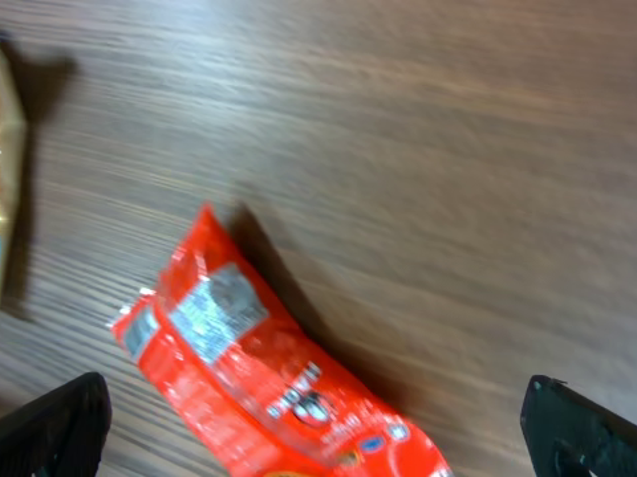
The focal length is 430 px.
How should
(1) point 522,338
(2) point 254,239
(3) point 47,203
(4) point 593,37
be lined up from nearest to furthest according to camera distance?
(4) point 593,37, (1) point 522,338, (2) point 254,239, (3) point 47,203

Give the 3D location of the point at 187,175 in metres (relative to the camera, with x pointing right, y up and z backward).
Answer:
(-0.070, 0.034, -0.230)

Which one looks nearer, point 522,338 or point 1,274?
point 522,338

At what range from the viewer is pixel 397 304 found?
208mm

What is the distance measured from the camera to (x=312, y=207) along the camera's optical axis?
8.33 inches

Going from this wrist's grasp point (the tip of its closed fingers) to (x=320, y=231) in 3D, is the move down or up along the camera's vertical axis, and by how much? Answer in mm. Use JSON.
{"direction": "up", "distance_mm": 38}

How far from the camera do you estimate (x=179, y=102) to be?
22.3cm

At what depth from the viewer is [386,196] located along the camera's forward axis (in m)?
0.199

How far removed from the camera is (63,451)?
79 mm

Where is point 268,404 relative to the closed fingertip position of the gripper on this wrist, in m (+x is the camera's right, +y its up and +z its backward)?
(-0.022, -0.041, -0.102)

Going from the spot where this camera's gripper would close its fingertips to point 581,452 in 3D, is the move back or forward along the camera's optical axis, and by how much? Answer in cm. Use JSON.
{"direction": "back", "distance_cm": 2.0}

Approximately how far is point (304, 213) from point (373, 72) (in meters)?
0.073

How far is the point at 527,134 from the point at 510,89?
0.020 m

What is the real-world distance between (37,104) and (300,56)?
16.9 cm

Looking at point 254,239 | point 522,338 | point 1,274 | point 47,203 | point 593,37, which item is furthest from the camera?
point 1,274

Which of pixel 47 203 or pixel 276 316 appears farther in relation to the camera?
pixel 47 203

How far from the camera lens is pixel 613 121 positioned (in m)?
0.165

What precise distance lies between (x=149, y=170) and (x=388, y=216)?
134 mm

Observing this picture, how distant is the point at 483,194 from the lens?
18.5 centimetres

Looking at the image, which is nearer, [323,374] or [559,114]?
[559,114]

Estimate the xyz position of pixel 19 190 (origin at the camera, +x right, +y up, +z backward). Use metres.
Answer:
(-0.192, 0.031, -0.272)

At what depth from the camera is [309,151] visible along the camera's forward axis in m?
0.206

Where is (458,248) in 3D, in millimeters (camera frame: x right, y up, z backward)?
(63, -4, -193)

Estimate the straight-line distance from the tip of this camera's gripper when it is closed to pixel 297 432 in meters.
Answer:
0.117

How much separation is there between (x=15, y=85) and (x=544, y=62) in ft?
0.942

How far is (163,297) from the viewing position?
0.213 metres

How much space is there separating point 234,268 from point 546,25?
166 millimetres
